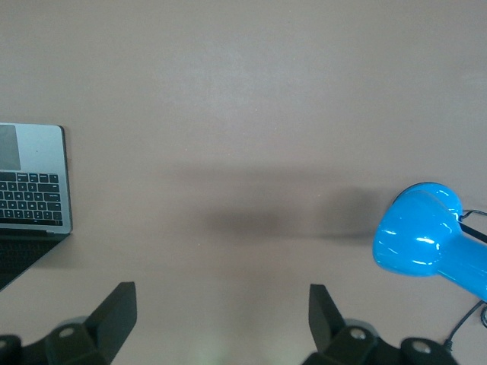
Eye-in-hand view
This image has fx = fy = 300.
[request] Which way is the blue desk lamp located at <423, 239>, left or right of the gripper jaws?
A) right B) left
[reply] A
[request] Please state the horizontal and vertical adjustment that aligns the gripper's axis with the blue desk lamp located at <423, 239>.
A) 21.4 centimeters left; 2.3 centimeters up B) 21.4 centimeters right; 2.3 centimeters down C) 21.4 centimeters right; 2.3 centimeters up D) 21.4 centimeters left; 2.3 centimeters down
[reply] B
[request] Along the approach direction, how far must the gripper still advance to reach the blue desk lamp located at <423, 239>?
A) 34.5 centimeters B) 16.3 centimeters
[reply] B
